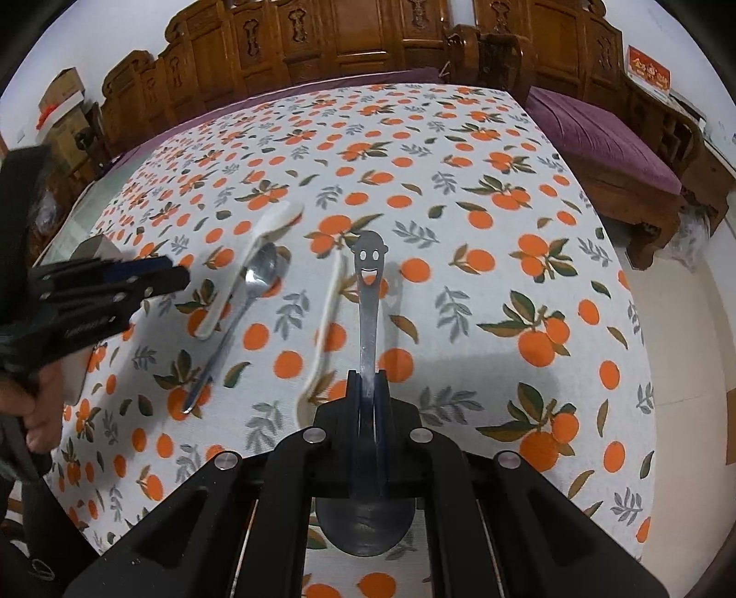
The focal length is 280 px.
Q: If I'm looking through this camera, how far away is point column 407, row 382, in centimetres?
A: Depth: 16.0 centimetres.
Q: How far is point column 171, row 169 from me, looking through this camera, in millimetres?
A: Roughly 389 millimetres.
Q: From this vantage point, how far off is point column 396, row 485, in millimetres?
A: Close to 66 millimetres.
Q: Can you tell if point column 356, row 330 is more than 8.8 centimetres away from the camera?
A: Yes.
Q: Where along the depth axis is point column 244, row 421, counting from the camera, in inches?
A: It's about 6.3 inches away.
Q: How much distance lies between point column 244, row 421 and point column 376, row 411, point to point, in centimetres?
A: Looks like 11.0 centimetres.
